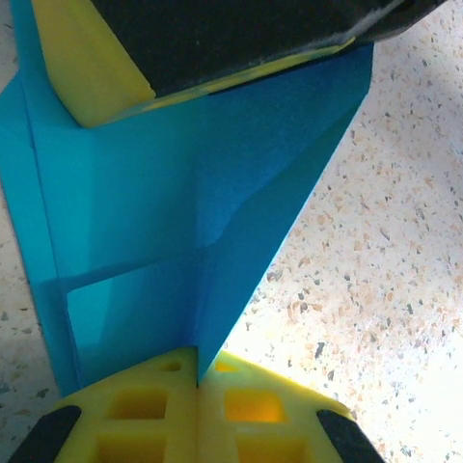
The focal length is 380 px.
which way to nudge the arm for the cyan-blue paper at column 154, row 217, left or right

left

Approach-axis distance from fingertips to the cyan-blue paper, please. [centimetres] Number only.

2.1

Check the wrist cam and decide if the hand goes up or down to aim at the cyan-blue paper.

up

